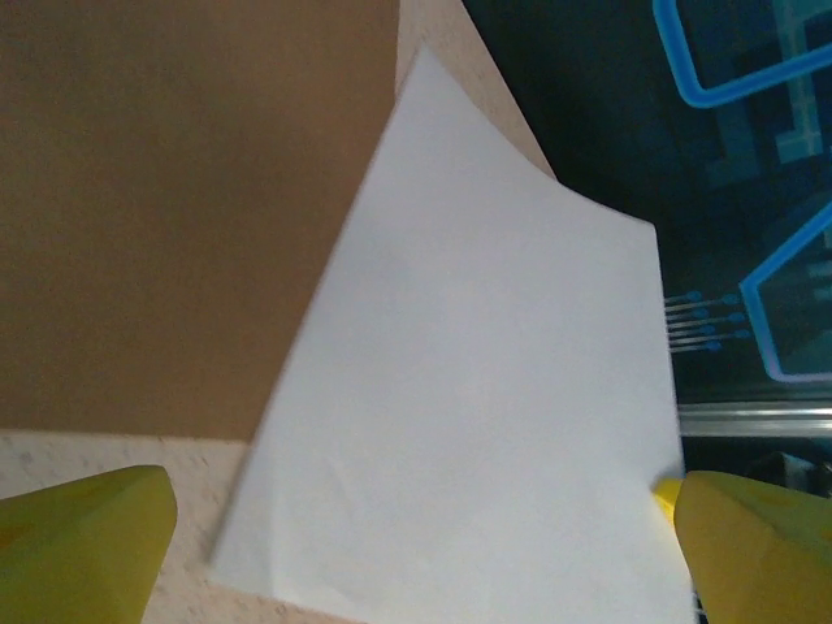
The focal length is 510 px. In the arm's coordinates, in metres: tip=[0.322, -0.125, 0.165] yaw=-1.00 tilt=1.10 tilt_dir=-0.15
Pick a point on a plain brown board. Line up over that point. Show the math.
Plain brown board: pixel (189, 139)
Spot straight below the gripper: (96, 467)
Error right in the image ≈ 0.016 m
Error up in the image ≈ 0.145 m
Image right, in the arm's axes = (cos(yaw), sin(yaw)) = (cos(-1.00), sin(-1.00)) = (0.540, -0.841)
Image up, in the arm's axes = (-sin(yaw), cos(yaw)) = (0.841, 0.540)
Move = error right × image right + error up × image up = 0.016 × (0.540, -0.841) + 0.145 × (0.841, 0.540) = (0.131, 0.065) m
Goal = tip + move = (0.322, -0.125) + (0.131, 0.065) = (0.453, -0.060) m
Distance to move = √(0.131² + 0.065²) = 0.146 m
Lined up before moving (within 0.02 m)? 0.146 ≥ 0.02, so no
